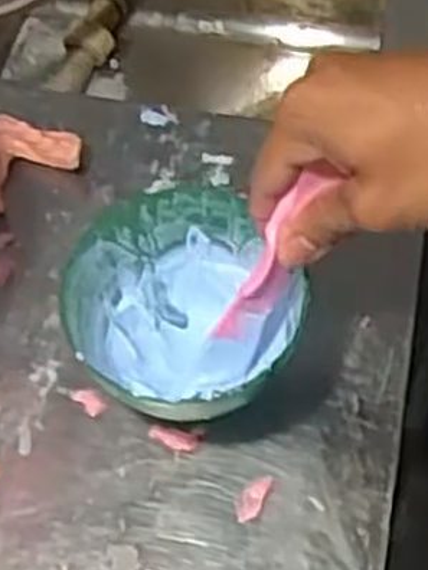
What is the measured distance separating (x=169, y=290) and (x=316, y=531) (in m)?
0.147

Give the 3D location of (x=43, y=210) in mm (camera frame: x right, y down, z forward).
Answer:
(-104, -45, 626)

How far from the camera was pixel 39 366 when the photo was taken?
56.7 centimetres

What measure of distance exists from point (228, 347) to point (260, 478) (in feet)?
0.232

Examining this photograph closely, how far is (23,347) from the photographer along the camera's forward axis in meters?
0.575

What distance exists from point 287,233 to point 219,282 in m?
0.095

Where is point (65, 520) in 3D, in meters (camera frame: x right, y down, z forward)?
(-0.075, 0.118, 0.521)

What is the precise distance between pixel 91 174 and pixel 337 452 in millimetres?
234

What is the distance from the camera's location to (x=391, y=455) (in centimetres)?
53.2

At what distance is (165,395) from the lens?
53.0 cm

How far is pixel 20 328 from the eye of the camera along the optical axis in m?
0.581

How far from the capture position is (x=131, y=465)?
534 millimetres

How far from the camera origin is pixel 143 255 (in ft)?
1.800

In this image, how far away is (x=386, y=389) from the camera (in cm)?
55.4

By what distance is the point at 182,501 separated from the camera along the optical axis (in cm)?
52.5

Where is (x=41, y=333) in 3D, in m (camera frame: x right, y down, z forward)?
(-0.097, 0.027, 0.579)
